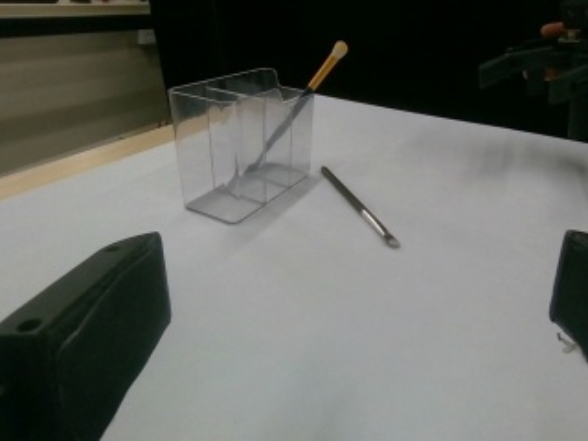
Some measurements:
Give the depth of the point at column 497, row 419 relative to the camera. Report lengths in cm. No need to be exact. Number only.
18
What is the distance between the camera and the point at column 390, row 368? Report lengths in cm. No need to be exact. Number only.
21
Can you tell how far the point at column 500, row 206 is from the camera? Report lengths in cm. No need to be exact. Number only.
37
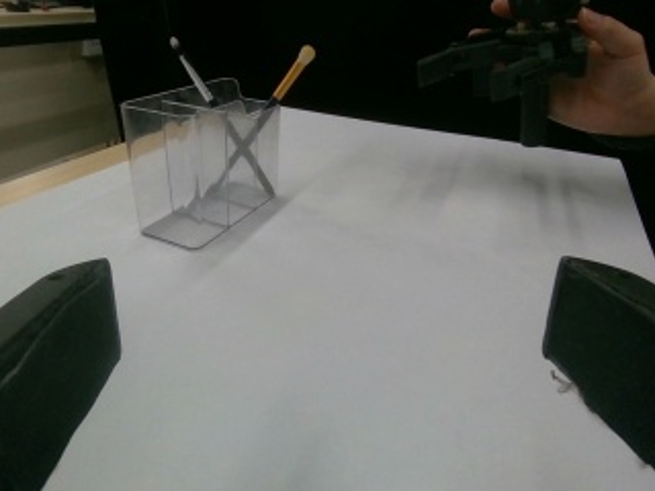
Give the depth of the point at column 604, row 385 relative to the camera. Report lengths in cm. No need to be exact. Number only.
9
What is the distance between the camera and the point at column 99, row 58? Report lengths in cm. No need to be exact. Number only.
164
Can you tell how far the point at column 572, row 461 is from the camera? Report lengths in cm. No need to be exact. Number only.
20
